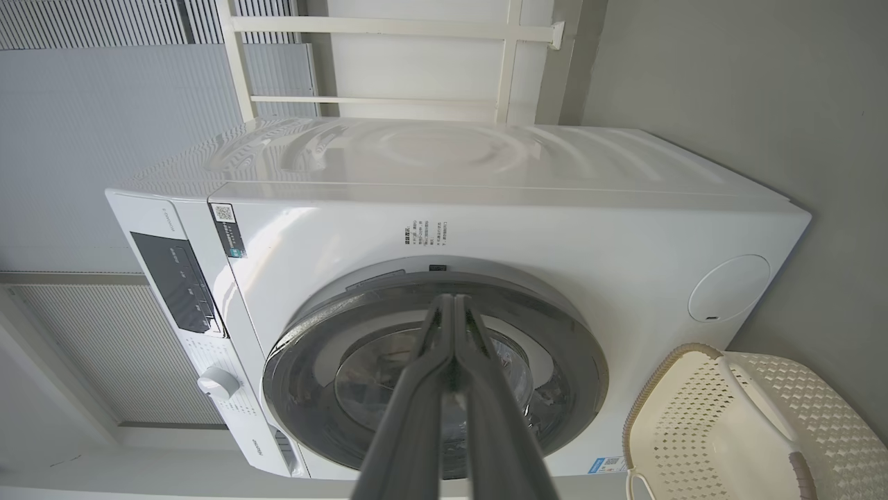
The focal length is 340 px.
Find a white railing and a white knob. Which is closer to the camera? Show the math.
White railing: pixel (507, 32), depth ≈ 90.0 cm
White knob: pixel (217, 384), depth ≈ 46.3 cm
Compare the depths: 46.3 < 90.0
Closer: white knob
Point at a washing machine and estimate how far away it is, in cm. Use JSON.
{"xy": [313, 223], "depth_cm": 34.8}
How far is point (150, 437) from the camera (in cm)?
146.6
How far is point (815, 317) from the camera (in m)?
0.37
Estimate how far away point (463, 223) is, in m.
0.35
